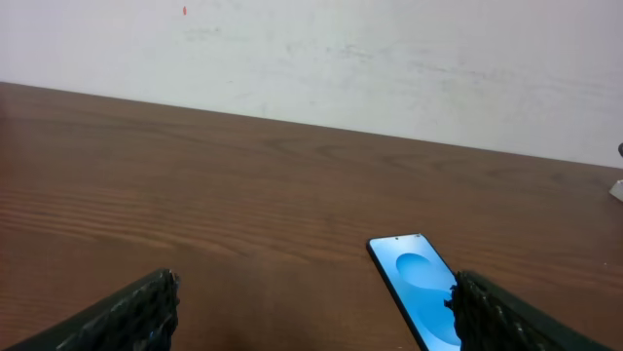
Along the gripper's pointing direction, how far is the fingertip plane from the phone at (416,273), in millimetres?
172 millimetres.
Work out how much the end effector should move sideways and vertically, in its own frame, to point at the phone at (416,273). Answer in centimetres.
Right: 10.3 centimetres / down: 15.6 centimetres.
